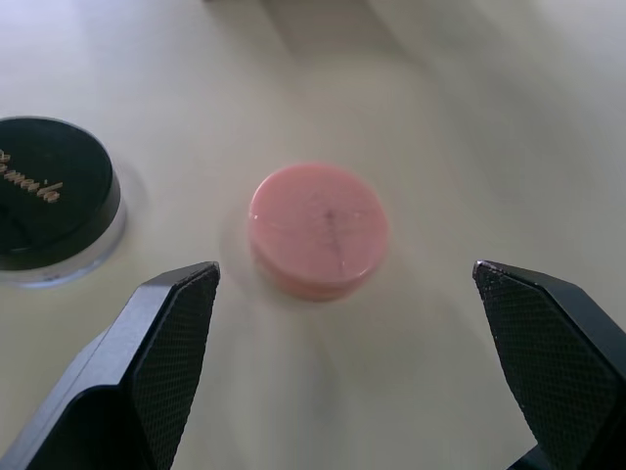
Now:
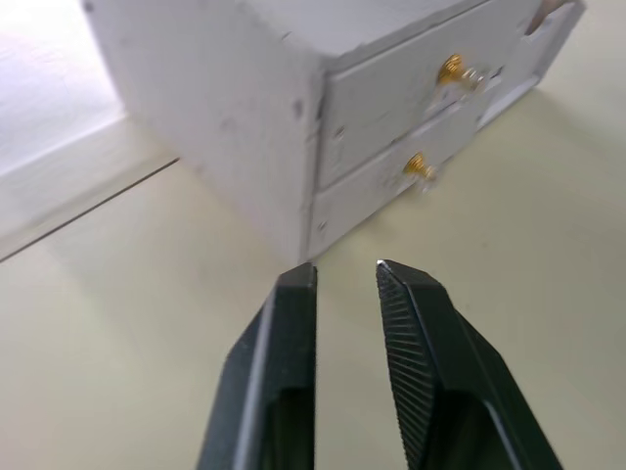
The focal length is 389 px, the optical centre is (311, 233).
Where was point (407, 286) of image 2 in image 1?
on the gripper
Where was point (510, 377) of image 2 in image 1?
on the gripper
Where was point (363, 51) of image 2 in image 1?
out of view
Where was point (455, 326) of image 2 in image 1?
on the gripper
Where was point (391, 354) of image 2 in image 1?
on the gripper
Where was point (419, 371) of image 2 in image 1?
on the gripper
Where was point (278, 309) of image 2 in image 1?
on the gripper
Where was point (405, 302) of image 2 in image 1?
on the gripper
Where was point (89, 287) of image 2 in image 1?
out of view
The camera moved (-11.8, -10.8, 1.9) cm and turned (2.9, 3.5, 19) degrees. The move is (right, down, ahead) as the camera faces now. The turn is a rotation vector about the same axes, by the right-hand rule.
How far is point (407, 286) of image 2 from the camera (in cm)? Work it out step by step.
In image 1: it moves with the camera, so can't triangulate
Depth ≈ 7.7 cm
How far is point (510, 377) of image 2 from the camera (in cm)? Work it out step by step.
In image 1: it moves with the camera, so can't triangulate
Depth ≈ 6.2 cm
